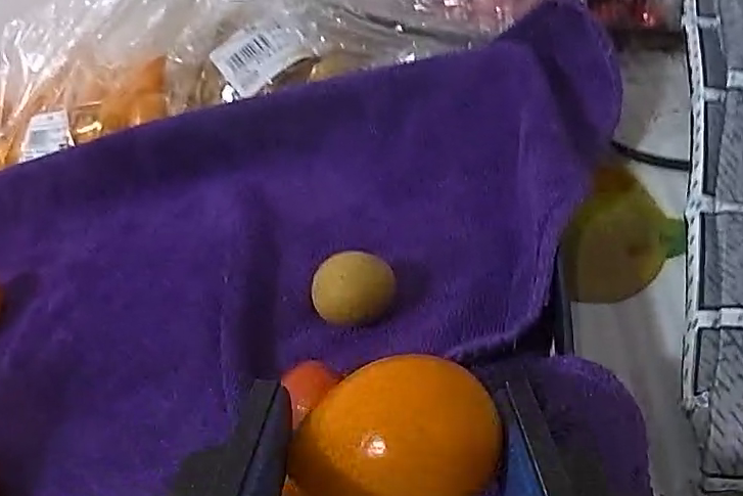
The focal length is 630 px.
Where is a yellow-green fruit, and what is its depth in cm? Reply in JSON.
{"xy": [354, 286], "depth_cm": 18.7}
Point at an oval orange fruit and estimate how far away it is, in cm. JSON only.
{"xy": [399, 448], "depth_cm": 9.8}
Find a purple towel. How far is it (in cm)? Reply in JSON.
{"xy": [154, 259], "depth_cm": 25.7}
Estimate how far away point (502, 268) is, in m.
0.191
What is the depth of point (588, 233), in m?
0.204
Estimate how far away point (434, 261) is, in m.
0.209
